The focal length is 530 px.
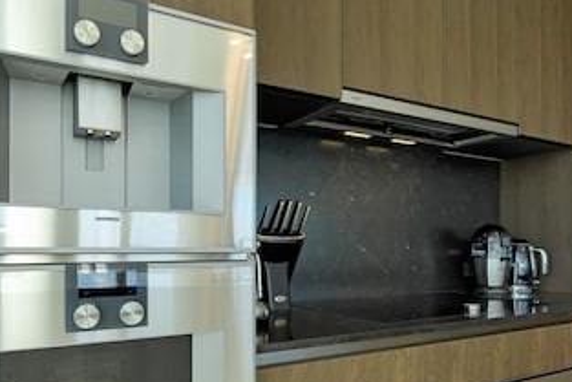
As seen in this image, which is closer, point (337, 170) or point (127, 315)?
point (127, 315)

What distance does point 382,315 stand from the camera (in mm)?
1589

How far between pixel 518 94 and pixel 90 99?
182cm

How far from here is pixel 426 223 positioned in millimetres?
2406

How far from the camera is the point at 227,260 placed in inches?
39.7

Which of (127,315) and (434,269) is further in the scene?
(434,269)

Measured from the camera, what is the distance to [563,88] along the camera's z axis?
7.93 feet

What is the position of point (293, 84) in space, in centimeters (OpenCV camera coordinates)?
(2, -29, 153)

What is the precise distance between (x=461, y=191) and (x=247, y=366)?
72.5 inches

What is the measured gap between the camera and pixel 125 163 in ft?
3.20

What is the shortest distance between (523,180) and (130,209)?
2250 mm

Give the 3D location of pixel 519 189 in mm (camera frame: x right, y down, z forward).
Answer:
(1132, 4, 2674)

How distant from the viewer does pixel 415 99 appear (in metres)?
1.86

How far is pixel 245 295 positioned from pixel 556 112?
6.23ft

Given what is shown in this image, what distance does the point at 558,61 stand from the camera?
2.42m

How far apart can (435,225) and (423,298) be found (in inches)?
16.8

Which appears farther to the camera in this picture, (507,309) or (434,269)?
(434,269)

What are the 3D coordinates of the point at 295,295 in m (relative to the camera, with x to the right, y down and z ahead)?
(0.03, 0.39, 1.92)

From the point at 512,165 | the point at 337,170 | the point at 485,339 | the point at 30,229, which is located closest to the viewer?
the point at 30,229

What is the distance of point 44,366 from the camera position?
0.83 metres

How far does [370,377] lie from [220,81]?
770 millimetres

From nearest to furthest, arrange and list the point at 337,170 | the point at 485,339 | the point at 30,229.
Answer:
the point at 30,229
the point at 485,339
the point at 337,170

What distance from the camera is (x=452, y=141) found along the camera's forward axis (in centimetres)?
236
